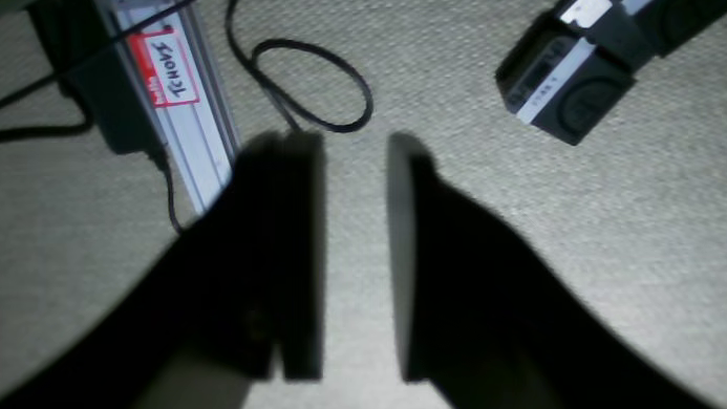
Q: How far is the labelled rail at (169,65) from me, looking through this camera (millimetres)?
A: Approximately 588 millimetres.
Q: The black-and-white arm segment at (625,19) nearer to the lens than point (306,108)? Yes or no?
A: Yes.
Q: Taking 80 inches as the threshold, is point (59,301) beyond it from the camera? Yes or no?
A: No.
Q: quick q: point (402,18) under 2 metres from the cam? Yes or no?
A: Yes.
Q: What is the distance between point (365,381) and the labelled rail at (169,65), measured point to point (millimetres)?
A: Approximately 675 millimetres.
